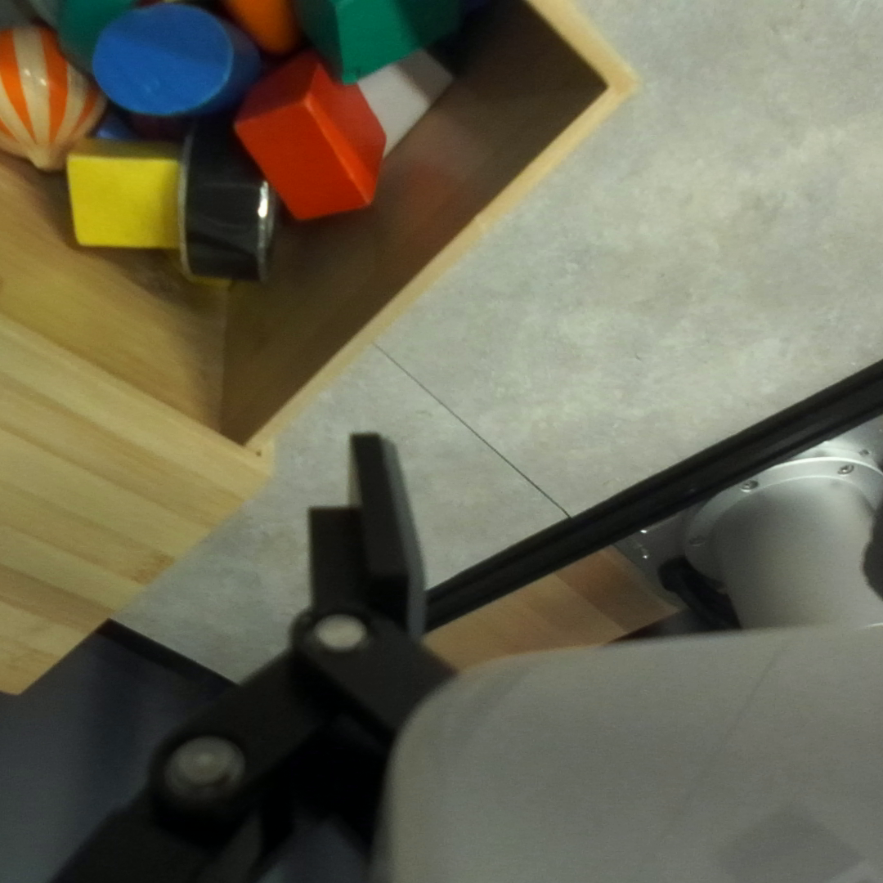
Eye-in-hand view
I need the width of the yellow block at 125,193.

Roughly 3.7 cm.

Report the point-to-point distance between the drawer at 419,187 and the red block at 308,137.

Roughly 4.0 cm.

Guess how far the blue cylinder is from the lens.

Roughly 26.8 cm.

